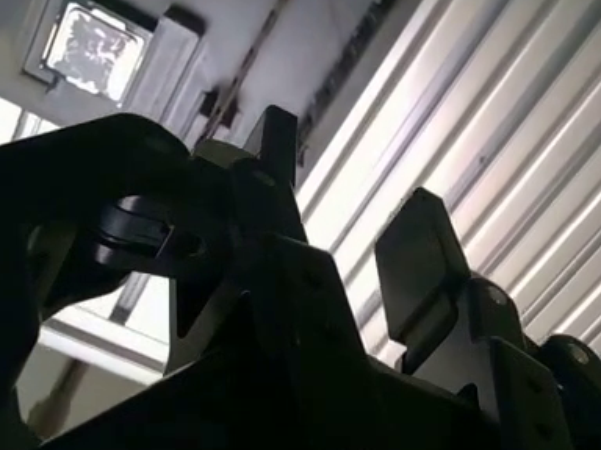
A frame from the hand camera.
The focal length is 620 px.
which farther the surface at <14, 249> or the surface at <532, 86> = surface at <532, 86>
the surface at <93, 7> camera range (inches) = 10
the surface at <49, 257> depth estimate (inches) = 3
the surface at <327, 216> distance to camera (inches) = 12
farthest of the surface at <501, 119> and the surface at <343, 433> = surface at <501, 119>
